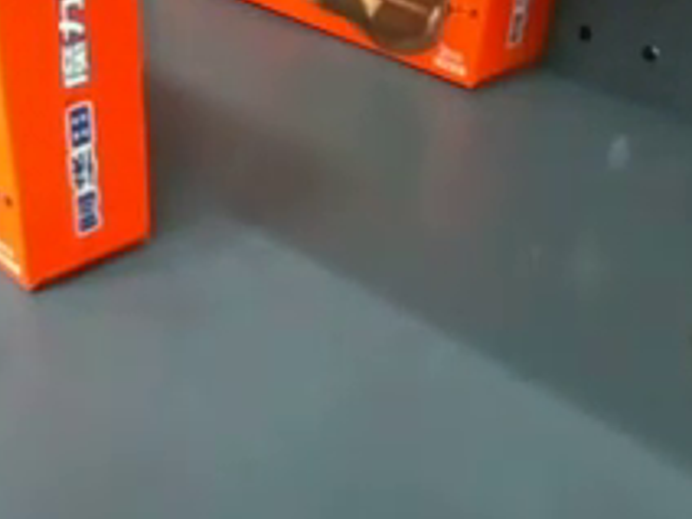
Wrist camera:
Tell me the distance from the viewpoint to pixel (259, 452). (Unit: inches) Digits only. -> 9.1
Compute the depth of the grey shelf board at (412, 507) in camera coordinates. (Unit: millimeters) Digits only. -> 223
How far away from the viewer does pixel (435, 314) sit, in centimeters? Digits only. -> 27.7
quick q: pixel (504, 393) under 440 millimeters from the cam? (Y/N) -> Y
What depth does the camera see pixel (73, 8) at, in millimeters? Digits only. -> 238
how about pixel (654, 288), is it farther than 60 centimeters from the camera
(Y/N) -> N
